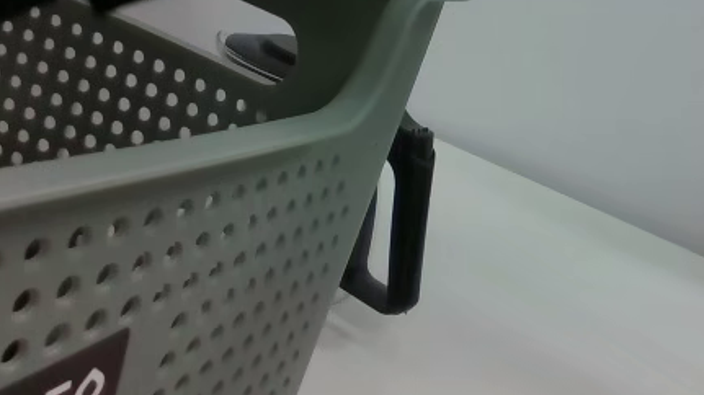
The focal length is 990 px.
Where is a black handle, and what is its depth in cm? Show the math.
Location: (404, 230)
Edges: (373, 308), (434, 143)
Size in pixels = sqrt((434 - 373)^2 + (308 - 143)^2) = 176 px
True size: about 8.5 cm
Depth = focal length * true size / size in pixels = 990 * 8.5 / 176 = 47.8 cm
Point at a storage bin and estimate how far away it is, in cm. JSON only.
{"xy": [173, 258], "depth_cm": 22.0}
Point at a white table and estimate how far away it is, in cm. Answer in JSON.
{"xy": [662, 356], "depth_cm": 59.9}
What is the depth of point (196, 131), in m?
0.385
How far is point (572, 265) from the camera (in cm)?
69.7
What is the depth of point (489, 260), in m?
0.655
